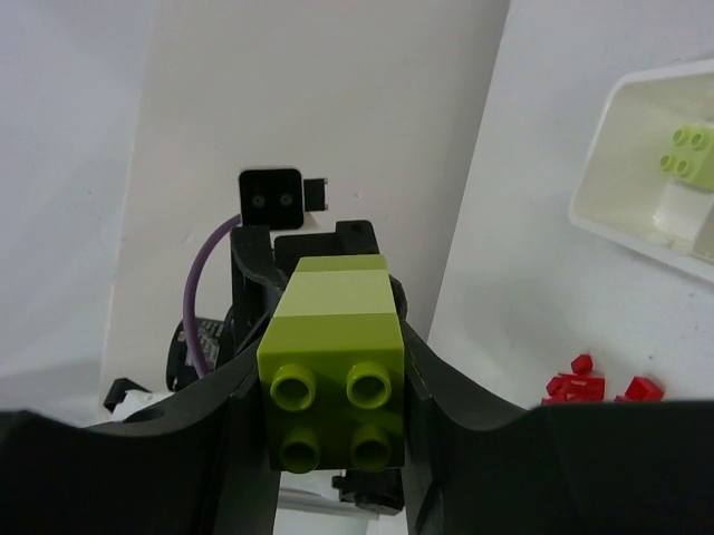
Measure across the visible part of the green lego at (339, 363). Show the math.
Real size ≈ 3.1 cm
Edge pixels: (258, 366), (403, 362)
Apparent size = sqrt((403 - 258)^2 + (366 - 362)^2) = 145 px
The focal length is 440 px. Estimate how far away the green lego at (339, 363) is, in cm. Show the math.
Depth = focal length * real size / apparent size = 440 * 3.1 / 145 = 9.4 cm
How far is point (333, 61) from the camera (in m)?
0.73
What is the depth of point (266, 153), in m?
0.75
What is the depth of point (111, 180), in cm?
73.7
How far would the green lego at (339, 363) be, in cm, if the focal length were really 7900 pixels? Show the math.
Depth = focal length * real size / apparent size = 7900 * 3.1 / 145 = 168.9 cm
